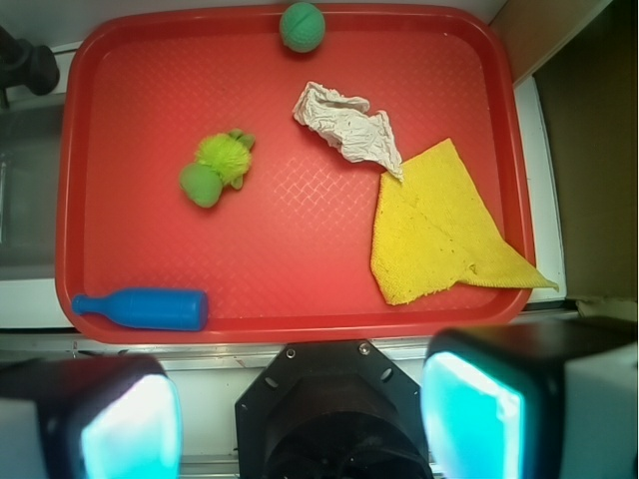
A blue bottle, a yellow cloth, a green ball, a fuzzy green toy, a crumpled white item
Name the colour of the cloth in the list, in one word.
Yellow
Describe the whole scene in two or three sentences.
A red tray holds a blue bottle, a yellow cloth, a crumpled piece of white paper or similar material, a green ball and a fuzzy green toy. Below the tray are dark gripper parts, with bright cyan light glowing on both sides.
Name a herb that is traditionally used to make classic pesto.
Fresh basil
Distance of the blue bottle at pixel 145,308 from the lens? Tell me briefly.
Around 25.6 cm.
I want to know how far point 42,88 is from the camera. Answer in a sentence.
I'd estimate 30.9 cm.
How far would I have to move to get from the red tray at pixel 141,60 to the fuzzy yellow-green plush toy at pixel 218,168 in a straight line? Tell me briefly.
Best guess: 15.3 cm.
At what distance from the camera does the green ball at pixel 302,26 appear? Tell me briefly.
Depth: 28.4 cm.
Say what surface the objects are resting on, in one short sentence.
They are resting on a red tray with a raised rim.
